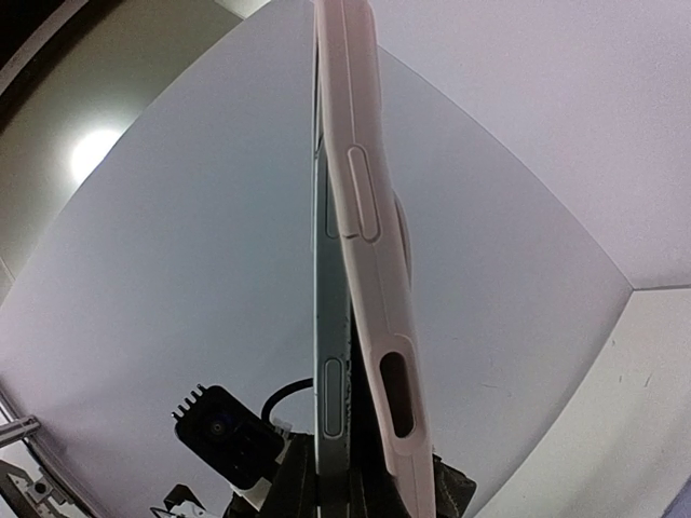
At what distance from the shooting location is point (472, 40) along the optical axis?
1.554 feet

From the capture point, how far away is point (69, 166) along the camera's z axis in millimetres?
960

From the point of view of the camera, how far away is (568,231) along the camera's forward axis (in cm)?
62.1

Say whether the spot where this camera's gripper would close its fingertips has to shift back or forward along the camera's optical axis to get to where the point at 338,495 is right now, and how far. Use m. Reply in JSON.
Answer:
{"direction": "back", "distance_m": 0.028}

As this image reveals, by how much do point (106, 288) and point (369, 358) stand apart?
0.651 m

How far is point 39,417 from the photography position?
53.1 centimetres

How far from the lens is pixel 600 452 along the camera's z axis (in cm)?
41.0

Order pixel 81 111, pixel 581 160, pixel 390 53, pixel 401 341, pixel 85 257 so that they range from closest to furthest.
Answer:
pixel 401 341
pixel 581 160
pixel 85 257
pixel 390 53
pixel 81 111

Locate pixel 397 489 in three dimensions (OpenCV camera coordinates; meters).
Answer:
(0.013, 0.048, 0.067)

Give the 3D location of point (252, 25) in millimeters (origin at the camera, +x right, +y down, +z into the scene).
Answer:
(-174, -478, 640)

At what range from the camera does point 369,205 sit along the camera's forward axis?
0.069 metres

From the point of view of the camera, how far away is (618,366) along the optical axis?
1.664ft

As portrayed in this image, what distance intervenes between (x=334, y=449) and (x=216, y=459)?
0.115m

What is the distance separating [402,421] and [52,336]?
745mm

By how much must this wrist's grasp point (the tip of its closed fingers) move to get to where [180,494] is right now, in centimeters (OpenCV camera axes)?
(-18.5, 22.6, 25.9)

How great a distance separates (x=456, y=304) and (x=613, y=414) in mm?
333

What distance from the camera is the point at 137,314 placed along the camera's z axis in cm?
56.8

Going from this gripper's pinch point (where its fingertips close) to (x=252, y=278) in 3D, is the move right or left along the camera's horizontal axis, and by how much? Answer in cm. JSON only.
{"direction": "left", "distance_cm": 13.6}

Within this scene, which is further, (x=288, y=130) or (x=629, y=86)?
(x=288, y=130)

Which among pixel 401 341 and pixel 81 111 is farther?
pixel 81 111

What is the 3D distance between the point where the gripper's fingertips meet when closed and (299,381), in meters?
0.498

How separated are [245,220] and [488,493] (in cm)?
65.4

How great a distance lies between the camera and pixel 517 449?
0.564 metres

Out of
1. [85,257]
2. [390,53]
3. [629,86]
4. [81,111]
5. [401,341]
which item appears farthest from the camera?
[81,111]

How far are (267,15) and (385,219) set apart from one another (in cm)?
77.5

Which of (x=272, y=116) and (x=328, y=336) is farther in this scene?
(x=272, y=116)

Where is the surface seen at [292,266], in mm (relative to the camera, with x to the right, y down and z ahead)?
(-73, 10, 589)
